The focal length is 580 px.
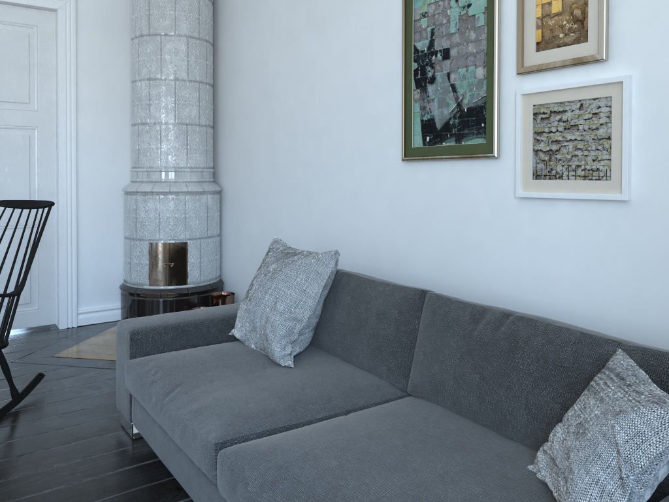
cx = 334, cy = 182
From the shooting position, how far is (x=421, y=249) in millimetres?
2647

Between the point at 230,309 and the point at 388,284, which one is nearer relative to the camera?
the point at 388,284

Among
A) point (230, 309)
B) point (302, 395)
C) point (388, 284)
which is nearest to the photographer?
point (302, 395)

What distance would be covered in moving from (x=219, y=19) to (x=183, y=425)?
3.33 meters

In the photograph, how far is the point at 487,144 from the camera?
7.60 feet

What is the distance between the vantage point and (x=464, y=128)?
243 cm

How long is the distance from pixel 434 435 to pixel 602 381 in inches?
21.5

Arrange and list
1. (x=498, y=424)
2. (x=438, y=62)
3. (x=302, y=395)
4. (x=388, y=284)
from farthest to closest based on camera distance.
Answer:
(x=438, y=62), (x=388, y=284), (x=302, y=395), (x=498, y=424)

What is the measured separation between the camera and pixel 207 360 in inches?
92.7

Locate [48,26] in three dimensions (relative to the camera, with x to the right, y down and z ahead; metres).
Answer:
(-2.11, -1.15, 4.25)

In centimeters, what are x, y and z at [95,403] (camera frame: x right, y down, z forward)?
(-120, 111, 289)

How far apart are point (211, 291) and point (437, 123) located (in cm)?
240

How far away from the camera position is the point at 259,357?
2.39 metres

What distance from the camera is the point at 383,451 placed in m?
1.58

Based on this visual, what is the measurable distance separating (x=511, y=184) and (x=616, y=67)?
569 mm

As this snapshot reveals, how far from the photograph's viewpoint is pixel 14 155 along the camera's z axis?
4134mm

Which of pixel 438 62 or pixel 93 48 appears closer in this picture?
pixel 438 62

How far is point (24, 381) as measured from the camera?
10.5 ft

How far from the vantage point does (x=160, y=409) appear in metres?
2.05

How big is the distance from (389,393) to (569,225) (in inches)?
34.8

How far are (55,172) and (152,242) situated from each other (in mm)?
969

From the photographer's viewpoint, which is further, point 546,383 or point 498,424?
point 498,424

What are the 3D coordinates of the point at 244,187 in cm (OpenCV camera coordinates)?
(-64, 4, 413)
